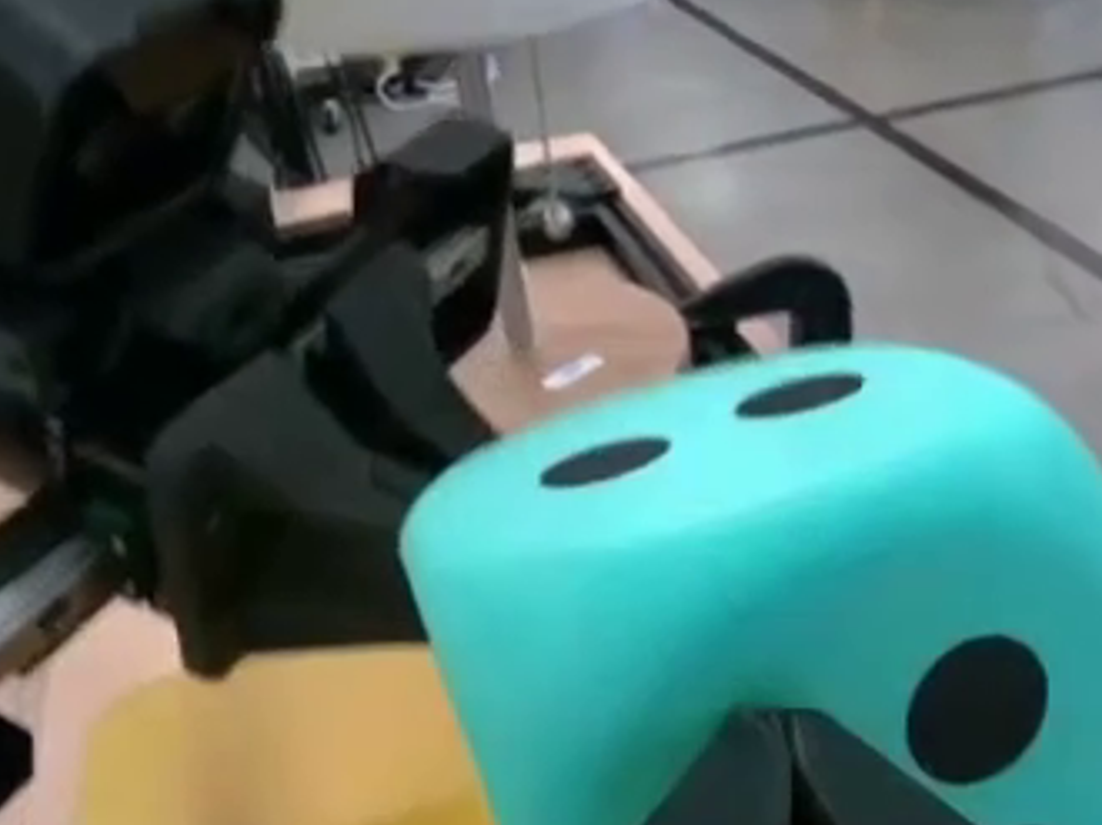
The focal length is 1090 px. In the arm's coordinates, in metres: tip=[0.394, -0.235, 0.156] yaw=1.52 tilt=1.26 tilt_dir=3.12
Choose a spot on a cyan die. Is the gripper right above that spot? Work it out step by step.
Cyan die: pixel (813, 529)
Going straight down, the gripper lands at: (785, 748)
Offset right in the image ≈ 0.003 m
Offset up in the image ≈ 0.007 m
Image right, in the arm's axes = (cos(yaw), sin(yaw)) = (cos(1.52), sin(1.52)) = (0.051, 0.999)
Image up, in the arm's axes = (-sin(yaw), cos(yaw)) = (-0.999, 0.051)
Move = offset right × image right + offset up × image up = 0.003 × (0.051, 0.999) + 0.007 × (-0.999, 0.051) = (-0.007, 0.003) m
Target = tip + move = (0.394, -0.235) + (-0.007, 0.003) = (0.387, -0.232) m
Length of the move = √((-0.007)² + 0.003²) = 0.008 m
Lined up (within 0.02 m)? 0.008 < 0.02, so yes
